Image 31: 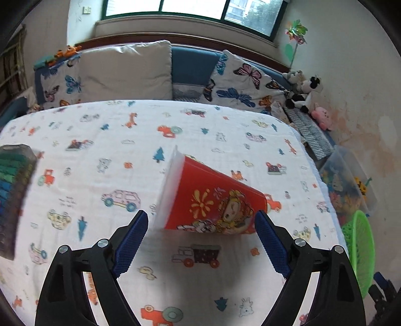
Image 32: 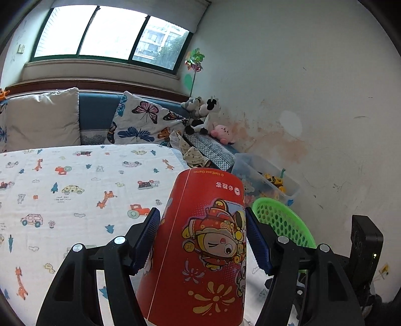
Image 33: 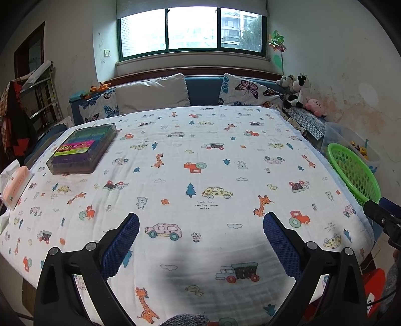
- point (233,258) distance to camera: 178 mm.
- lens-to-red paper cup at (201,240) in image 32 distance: 77 mm.
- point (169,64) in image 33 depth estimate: 1579 mm.
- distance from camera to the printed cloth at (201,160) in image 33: 336 mm.
